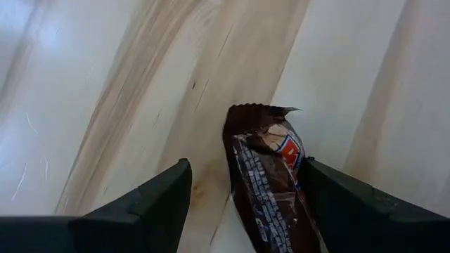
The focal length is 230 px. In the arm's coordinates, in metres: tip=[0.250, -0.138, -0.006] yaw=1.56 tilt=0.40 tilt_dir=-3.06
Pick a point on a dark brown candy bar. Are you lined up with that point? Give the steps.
Dark brown candy bar: at (271, 183)
Where the gripper would land: (248, 168)
Offset right in the image: about 0.009 m
Offset up in the image: about -0.005 m
Image right, in the arm's axes = (cos(yaw), sin(yaw)) = (cos(1.56), sin(1.56)) = (0.011, 1.000)
Image up, in the arm's axes = (-sin(yaw), cos(yaw)) = (-1.000, 0.011)
Move = offset right * image right + offset up * image up = 0.009 * (0.011, 1.000) + (-0.005) * (-1.000, 0.011) = (0.005, 0.009) m
New position = tip + move = (0.250, -0.138) + (0.005, 0.009) = (0.255, -0.129) m
Length of the move = sqrt(0.005^2 + 0.009^2) = 0.010 m
Lined up (within 0.02 m)? 0.010 < 0.02, so yes
